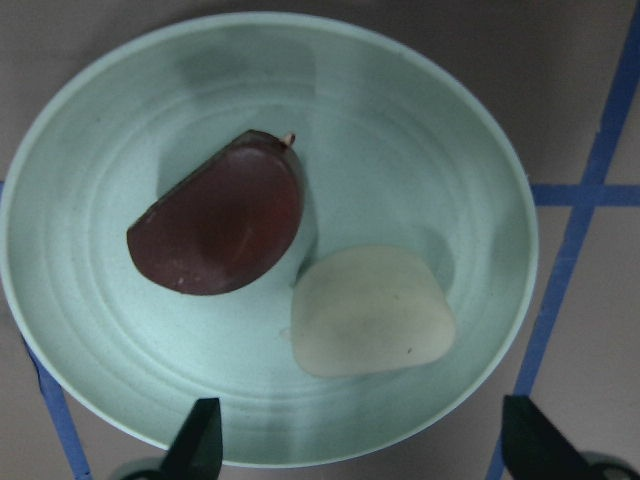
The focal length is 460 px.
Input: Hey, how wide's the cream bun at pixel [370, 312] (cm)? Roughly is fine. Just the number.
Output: 6
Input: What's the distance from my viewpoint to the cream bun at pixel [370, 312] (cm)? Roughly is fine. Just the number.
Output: 16
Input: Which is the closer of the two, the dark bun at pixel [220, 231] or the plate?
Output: dark bun
